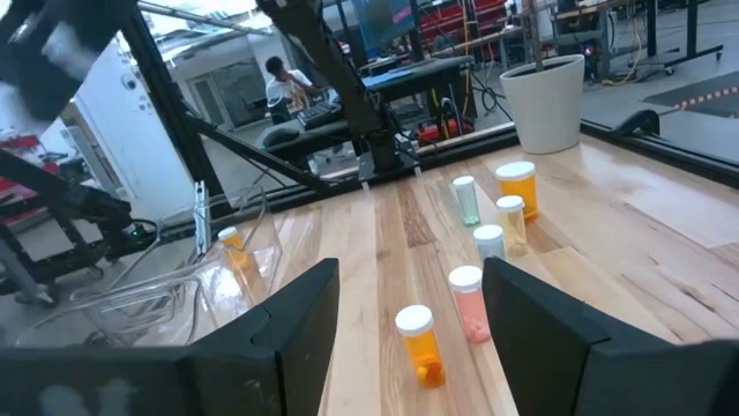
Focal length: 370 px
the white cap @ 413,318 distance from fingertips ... 19.4 cm
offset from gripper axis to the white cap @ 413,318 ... right by 2.1 cm, down by 12.6 cm
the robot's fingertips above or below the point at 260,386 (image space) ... above
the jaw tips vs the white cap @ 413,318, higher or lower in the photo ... higher
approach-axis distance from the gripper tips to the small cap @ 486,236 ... 25.2 cm
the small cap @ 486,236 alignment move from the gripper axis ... right by 10.5 cm, down by 10.3 cm
